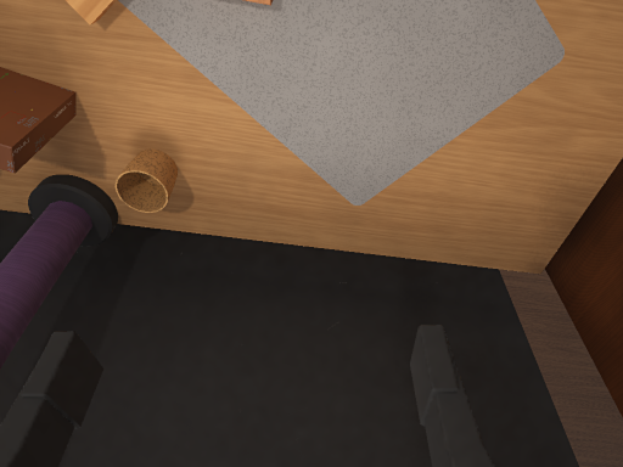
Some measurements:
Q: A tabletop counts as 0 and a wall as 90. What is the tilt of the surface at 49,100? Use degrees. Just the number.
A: 90
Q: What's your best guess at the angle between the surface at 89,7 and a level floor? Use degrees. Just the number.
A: 0
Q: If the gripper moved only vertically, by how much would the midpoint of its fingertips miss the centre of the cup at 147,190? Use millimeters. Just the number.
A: 214
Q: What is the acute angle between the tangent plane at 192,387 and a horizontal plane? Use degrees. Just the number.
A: 90
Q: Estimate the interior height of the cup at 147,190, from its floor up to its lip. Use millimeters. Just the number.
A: 43
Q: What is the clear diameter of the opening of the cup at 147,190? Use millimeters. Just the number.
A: 47
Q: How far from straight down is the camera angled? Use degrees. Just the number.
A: 41
